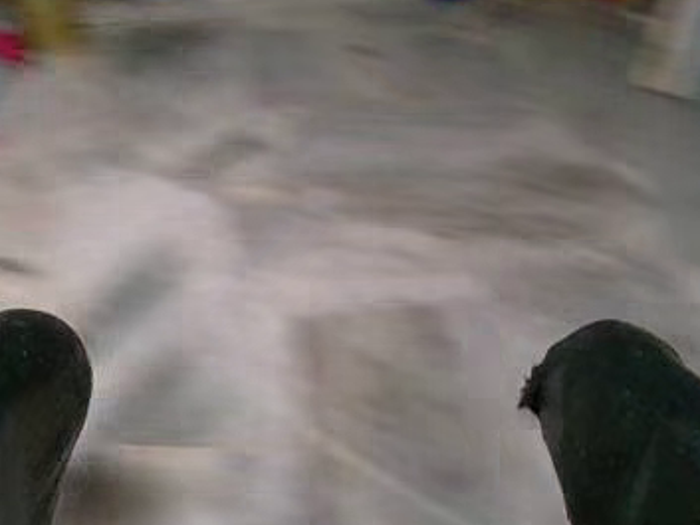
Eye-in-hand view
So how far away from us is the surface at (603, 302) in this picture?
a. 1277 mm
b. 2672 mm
a.
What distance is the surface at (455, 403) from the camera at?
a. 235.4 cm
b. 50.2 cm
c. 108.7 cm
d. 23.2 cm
c.
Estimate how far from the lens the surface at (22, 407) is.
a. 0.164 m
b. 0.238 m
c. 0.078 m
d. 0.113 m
c.
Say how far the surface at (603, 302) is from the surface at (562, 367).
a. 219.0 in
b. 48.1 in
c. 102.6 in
b.
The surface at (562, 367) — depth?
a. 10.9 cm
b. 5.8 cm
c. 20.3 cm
a.
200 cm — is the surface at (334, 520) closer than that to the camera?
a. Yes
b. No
a.
